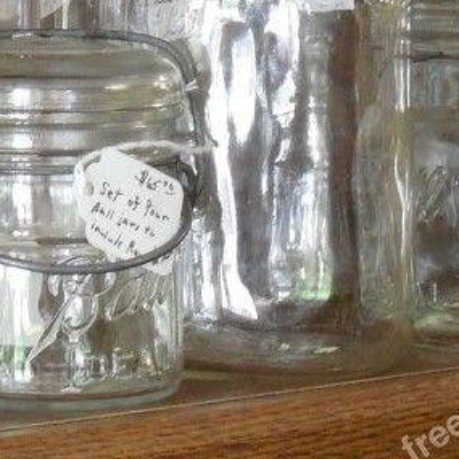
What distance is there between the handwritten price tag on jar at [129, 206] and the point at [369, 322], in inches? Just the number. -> 3.7
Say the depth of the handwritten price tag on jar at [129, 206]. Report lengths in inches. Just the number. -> 29.9
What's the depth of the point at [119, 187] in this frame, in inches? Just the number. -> 29.9
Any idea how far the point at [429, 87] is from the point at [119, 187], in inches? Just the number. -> 5.9
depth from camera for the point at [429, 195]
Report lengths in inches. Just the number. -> 33.9
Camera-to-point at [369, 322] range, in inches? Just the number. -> 31.8
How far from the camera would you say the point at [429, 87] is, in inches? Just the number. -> 34.1
